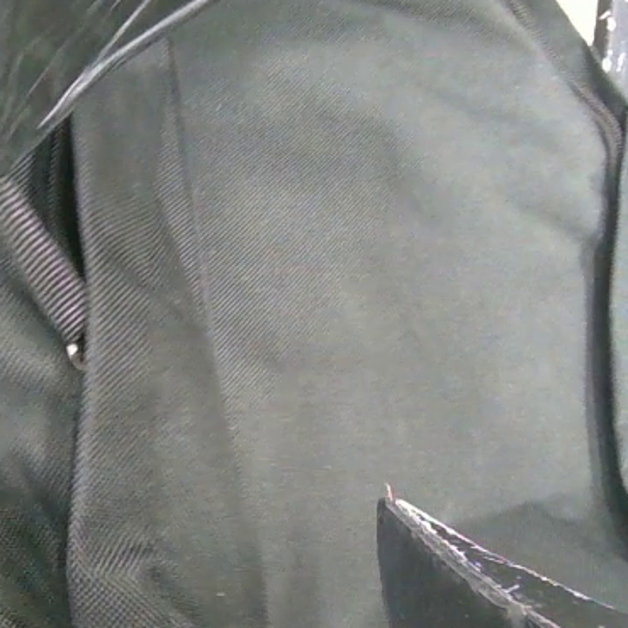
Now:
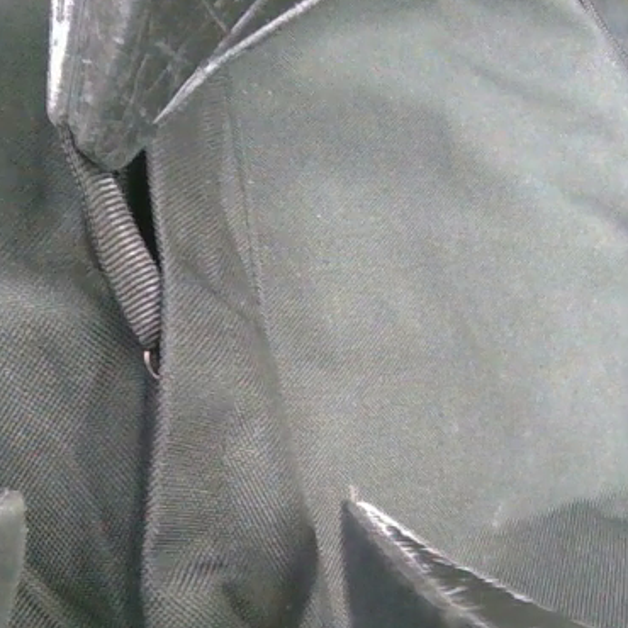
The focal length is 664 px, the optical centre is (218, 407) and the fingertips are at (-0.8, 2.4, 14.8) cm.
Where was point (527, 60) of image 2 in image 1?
[470, 75]
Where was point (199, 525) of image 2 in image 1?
[129, 510]
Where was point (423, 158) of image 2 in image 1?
[370, 169]
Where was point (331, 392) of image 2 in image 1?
[275, 391]
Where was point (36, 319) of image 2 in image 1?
out of view
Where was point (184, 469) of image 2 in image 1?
[112, 452]
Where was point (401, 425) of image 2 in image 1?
[346, 424]
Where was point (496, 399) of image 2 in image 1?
[443, 401]
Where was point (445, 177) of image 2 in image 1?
[392, 187]
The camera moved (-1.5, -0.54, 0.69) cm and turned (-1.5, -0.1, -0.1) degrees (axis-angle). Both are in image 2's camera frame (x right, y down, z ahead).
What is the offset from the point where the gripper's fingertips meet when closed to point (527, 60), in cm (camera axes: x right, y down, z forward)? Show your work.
In image 1: (470, 75)
Lens distortion: small
Without the rotation = (470, 75) rotated by (1.5, 0.1, 0.1) degrees = (475, 53)
Disparity in x = 475 - 527 = -52 px
Pixels from centre = 475 - 218 = 257 px
Depth = (focal length * move right - pixels from centre * move ahead) / disparity = (664 * (-1.5) - 257 * 0.69) / (-52) = (-996 - 177.33) / (-52) = -1173.33 / (-52) = 22.6 cm
Right of the camera ~ 10.6 cm
Down from the camera ~ -12.1 cm
Offset = (right, down, depth) - fingertips = (10.6, -12.1, 22.6) - (-0.8, 2.4, 14.8) = (11.4, -14.5, 7.8) cm
Between the fingers? no
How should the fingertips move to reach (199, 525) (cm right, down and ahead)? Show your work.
In image 1: (129, 510)
Lens distortion: small
Without the rotation = (129, 510) rotated by (1.5, 0.1, 0.1) degrees = (130, 492)
Disparity in x = 130 - 199 = -69 px
Pixels from centre = 130 - 218 = -88 px
Depth = (focal length * move right - pixels from centre * move ahead) / disparity = (664 * (-1.5) - (-88) * 0.69) / (-69) = (-996 - (-60.72)) / (-69) = -935.28 / (-69) = 13.6 cm
Right of the camera = (x - centre x) * depth / focal length = (199 - 218) * 13.6 / 664 = -0.4 cm
Down from the camera = (y - centre y) * depth / focal length = (525 - 407) * 13.6 / 664 = 2.4 cm
Offset = (right, down, depth) - fingertips = (-0.4, 2.4, 13.6) - (-0.8, 2.4, 14.8) = (0.4, 0.0, -1.2) cm
Between the fingers? yes
